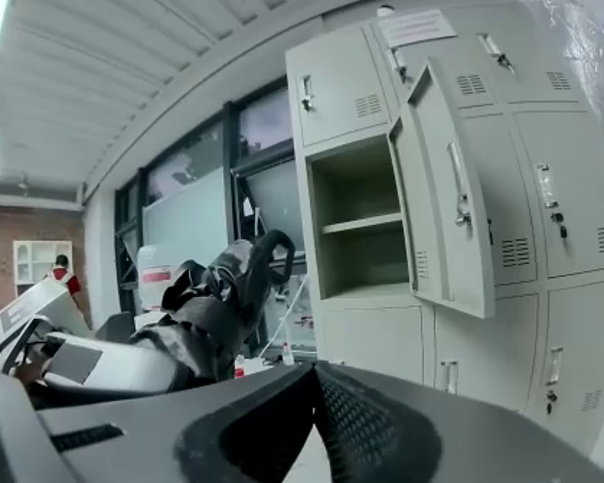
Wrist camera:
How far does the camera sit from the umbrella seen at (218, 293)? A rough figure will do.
About 185 millimetres
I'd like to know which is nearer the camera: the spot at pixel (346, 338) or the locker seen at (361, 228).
The spot at pixel (346, 338)
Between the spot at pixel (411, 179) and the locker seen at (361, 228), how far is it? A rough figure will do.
About 225 millimetres
